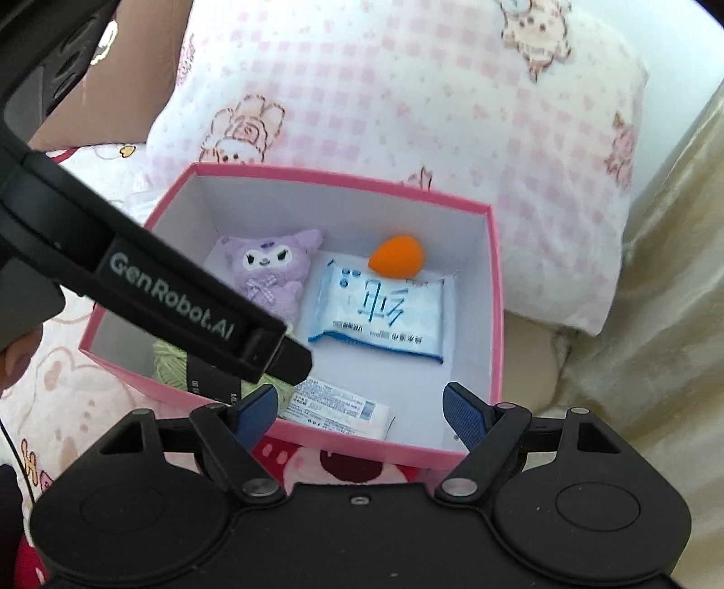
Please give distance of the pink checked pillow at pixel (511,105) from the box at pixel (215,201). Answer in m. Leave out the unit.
0.316
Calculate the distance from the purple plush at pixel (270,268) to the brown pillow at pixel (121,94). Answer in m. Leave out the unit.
0.443
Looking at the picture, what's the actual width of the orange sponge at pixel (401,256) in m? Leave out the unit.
0.049
